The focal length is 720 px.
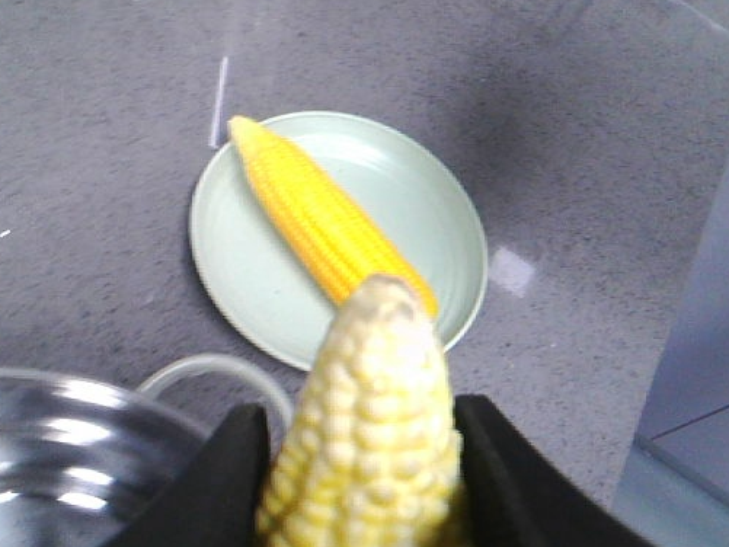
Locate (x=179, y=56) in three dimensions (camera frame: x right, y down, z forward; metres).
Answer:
(-0.134, -0.158, 0.520)

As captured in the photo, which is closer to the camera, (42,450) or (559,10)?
(42,450)

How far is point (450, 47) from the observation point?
613 millimetres

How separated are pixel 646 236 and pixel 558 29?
22.3 centimetres

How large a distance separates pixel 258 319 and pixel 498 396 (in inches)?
6.38

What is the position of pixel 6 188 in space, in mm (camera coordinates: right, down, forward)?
(-214, -51, 431)

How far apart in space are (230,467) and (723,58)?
787 mm

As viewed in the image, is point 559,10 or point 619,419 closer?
point 619,419

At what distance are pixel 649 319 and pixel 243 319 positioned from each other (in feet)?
0.998

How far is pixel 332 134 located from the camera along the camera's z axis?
1.635ft

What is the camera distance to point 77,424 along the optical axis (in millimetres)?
269

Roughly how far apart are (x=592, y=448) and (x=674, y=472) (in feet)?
3.837

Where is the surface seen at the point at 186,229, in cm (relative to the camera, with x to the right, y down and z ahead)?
(-11.2, -2.8, 45.3)

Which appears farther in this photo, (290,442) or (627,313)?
(627,313)

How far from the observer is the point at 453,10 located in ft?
2.094

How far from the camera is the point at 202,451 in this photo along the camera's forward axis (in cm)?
10.0

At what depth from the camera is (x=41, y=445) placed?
0.902 ft

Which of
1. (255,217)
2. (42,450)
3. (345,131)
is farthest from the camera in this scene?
(345,131)

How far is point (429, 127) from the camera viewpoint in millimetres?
560

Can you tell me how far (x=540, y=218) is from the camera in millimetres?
549

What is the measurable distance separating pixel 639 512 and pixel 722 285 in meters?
0.623

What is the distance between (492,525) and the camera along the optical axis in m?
0.081

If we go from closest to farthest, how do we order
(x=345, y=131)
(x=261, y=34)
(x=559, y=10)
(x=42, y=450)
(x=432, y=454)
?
(x=432, y=454), (x=42, y=450), (x=345, y=131), (x=261, y=34), (x=559, y=10)
